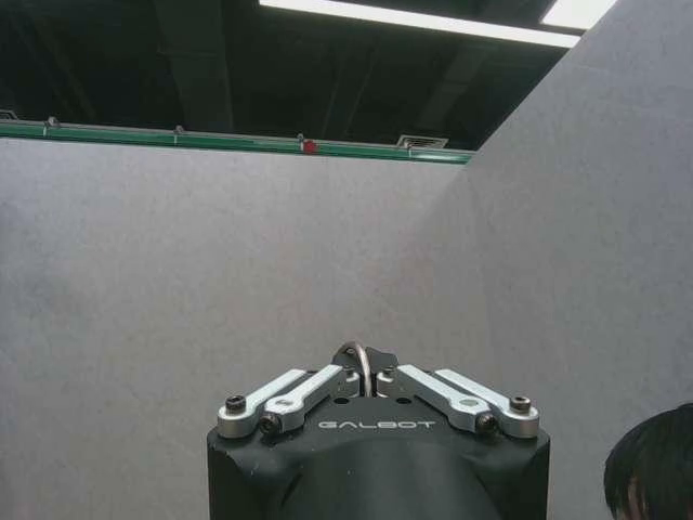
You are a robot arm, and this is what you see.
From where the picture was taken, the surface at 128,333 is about 1.42 m away.
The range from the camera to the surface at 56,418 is 1.30 m.
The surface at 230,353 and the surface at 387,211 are 0.83 m apart.
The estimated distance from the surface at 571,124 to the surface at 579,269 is 0.44 m.
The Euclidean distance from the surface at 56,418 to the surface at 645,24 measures 1.97 m.
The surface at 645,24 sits 1.04 m from the camera.
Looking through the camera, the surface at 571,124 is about 1.27 m away.
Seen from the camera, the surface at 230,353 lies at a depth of 1.46 m.
